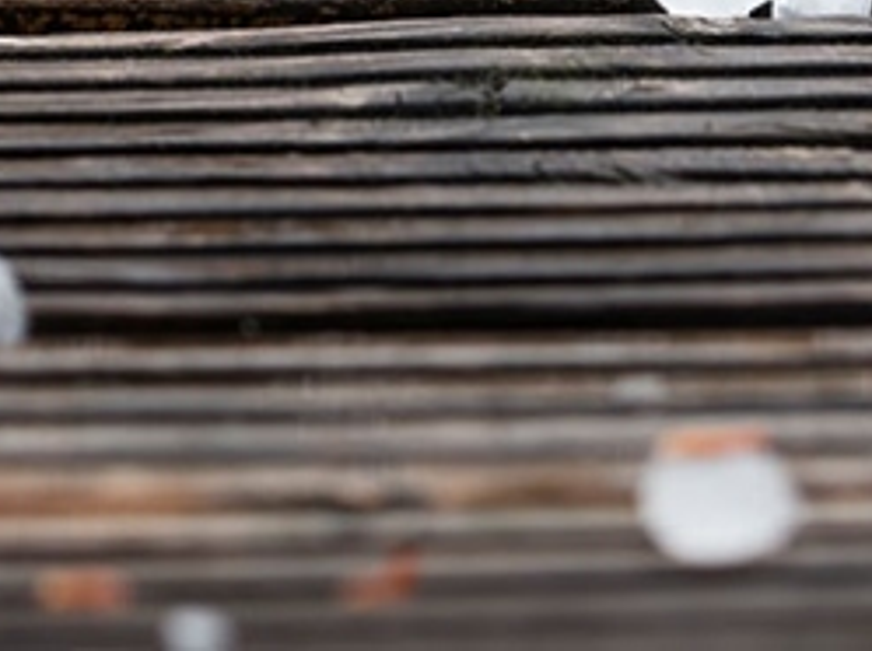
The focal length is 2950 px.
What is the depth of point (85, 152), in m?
0.372
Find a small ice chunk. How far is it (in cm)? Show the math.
Pixel: (716, 498)
Edges: (639, 488), (800, 509)
Apparent size = √((800 − 639)² + (509 − 488)²) = 162 px
Physical size ≈ 1.8 cm
Depth = focal length × physical size ÷ apparent size = 2950 × 1.8 ÷ 162 = 32.8 cm
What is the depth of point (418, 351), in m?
0.349
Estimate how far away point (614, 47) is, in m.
0.387
